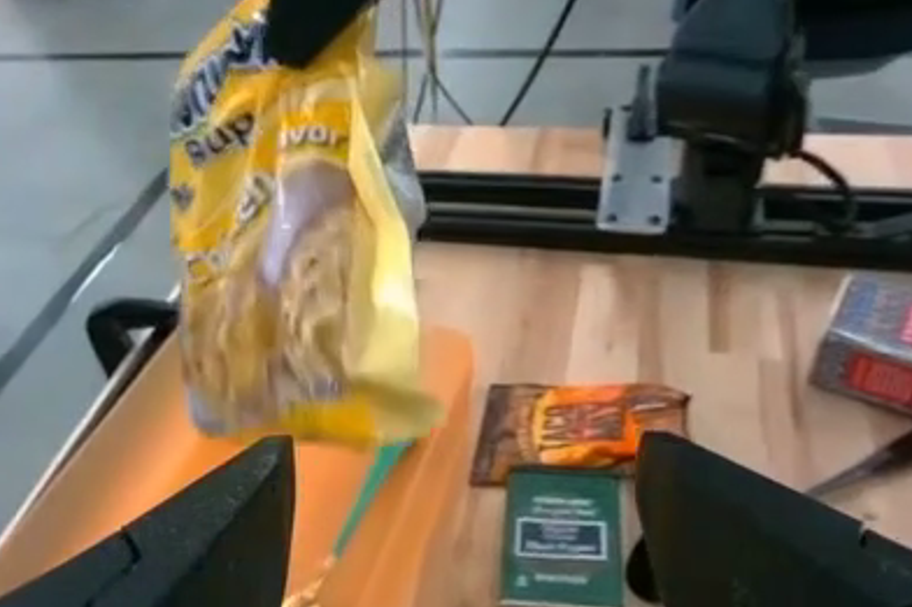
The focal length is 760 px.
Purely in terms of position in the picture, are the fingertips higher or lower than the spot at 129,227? Lower.
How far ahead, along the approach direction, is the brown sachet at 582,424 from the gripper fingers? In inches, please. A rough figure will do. 12 in.
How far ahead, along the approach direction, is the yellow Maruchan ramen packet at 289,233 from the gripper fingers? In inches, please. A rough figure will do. 2 in.
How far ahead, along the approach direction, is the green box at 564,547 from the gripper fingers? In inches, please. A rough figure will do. 8 in.
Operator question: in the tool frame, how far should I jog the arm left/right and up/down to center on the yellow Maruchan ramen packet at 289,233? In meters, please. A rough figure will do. Left: 0.03 m, up: 0.02 m.
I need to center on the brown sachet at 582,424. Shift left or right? Right.
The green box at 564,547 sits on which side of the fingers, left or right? Right.
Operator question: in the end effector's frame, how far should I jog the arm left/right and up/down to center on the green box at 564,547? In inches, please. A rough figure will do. Right: 3 in, down: 7 in.
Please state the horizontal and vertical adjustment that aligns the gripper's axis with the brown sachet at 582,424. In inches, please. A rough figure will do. Right: 4 in, down: 6 in.
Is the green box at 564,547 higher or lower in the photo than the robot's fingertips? Lower.
